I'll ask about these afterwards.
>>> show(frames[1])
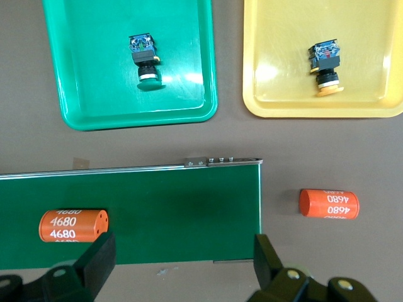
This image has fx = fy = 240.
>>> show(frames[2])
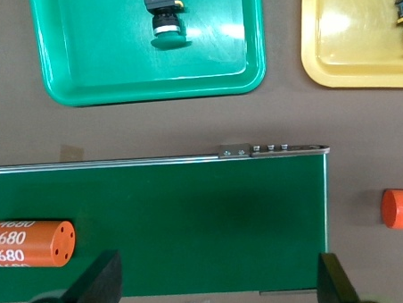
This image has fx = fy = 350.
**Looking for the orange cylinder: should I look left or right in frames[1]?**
Left.

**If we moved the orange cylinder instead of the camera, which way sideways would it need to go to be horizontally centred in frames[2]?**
Right.

